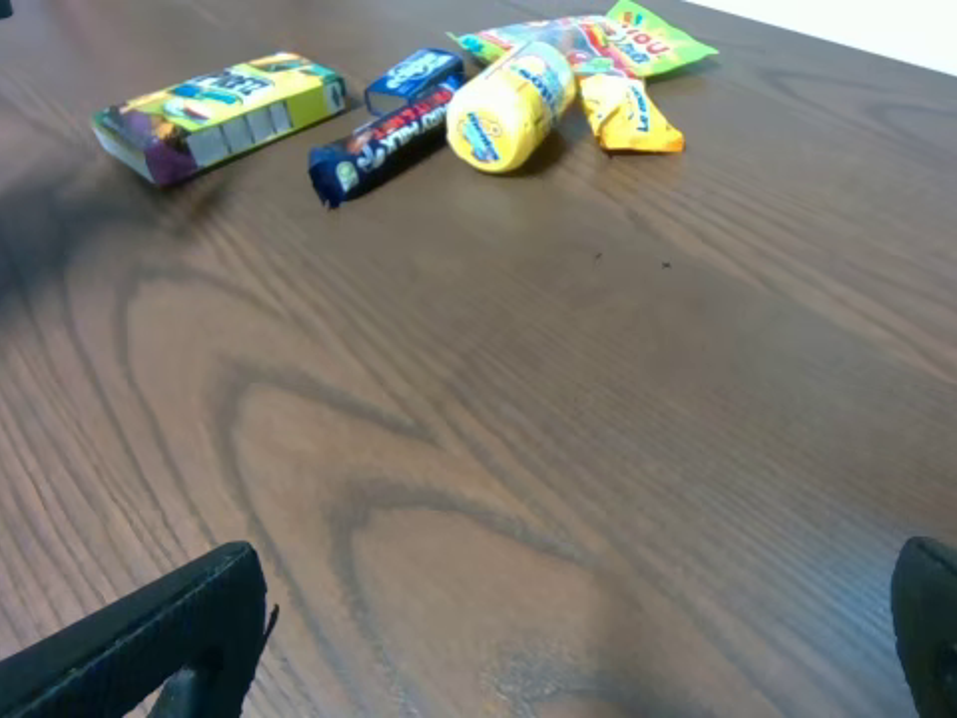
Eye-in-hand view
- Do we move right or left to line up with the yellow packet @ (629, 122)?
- I'd say right.
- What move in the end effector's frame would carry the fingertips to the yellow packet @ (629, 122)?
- The gripper should go 3.7 centimetres to the right, 3.4 centimetres up and 37.9 centimetres forward.
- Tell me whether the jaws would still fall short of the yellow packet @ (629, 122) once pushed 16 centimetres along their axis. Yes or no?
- yes
